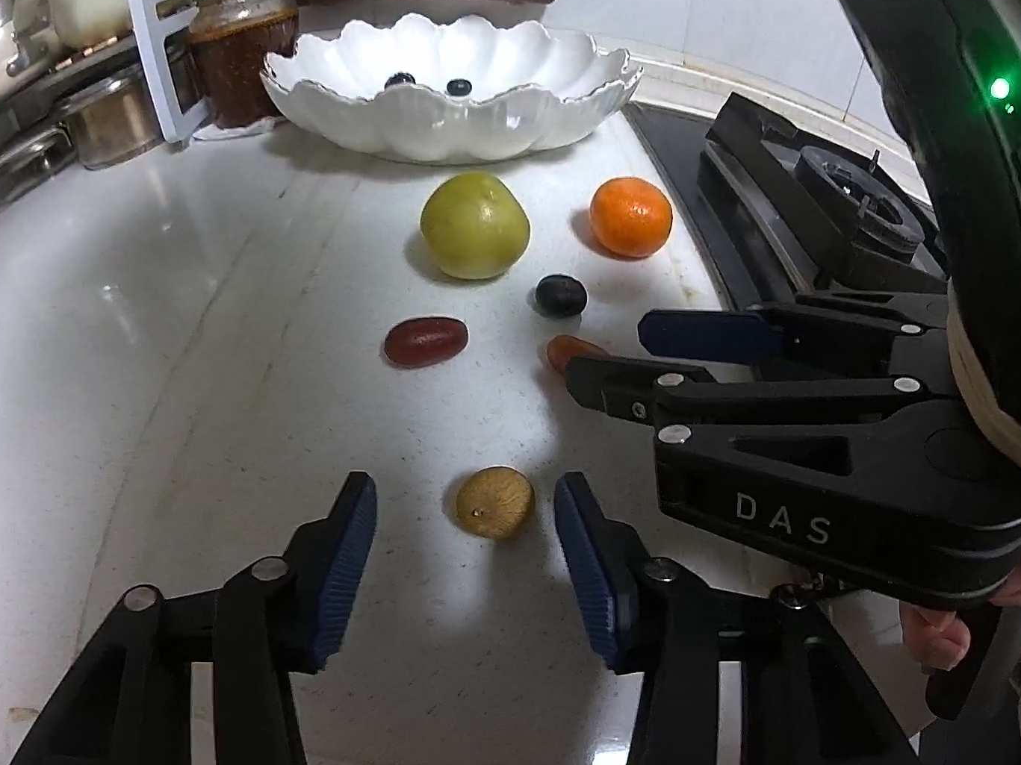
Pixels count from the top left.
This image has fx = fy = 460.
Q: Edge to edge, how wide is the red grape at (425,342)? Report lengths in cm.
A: 1.9 centimeters
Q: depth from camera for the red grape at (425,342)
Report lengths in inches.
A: 6.7 inches
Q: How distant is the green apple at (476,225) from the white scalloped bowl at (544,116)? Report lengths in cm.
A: 10.0 centimeters
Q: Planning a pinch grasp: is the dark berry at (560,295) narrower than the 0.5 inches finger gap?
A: nope
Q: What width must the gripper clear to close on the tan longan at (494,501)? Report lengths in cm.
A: 2.3 centimeters
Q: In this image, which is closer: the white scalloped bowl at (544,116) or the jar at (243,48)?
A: the white scalloped bowl
